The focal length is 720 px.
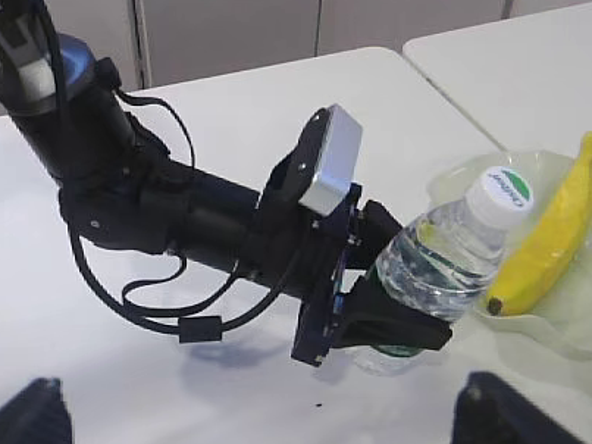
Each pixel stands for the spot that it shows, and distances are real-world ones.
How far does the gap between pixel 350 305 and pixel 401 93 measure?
45.8 centimetres

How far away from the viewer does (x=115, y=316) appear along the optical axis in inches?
22.29

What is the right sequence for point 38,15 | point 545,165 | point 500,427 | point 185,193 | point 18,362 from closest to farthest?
point 500,427, point 38,15, point 185,193, point 18,362, point 545,165

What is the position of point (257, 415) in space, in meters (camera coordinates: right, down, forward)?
(-0.027, 0.137, 0.505)

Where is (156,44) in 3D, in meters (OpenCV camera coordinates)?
(-0.276, -0.350, 1.430)

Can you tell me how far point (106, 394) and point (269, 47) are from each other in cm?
116.7

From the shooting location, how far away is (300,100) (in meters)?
0.809

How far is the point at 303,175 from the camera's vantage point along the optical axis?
1.353 ft

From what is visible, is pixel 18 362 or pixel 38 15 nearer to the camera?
pixel 38 15

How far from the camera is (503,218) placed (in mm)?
386

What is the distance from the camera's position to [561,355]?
557 mm

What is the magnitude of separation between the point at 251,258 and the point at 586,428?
0.888ft

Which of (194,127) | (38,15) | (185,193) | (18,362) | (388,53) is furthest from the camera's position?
(388,53)

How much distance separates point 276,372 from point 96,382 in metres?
0.133

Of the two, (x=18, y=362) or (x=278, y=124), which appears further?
(x=278, y=124)

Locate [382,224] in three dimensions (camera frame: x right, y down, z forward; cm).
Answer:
(5.5, 0.1, 45.8)

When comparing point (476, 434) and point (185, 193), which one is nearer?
point (476, 434)

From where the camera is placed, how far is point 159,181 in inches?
16.90

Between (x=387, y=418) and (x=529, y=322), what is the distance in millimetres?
123

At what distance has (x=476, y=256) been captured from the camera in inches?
15.58

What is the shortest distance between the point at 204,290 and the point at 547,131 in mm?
419

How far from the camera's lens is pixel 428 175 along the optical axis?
28.14 inches

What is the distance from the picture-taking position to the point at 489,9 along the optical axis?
5.535 feet
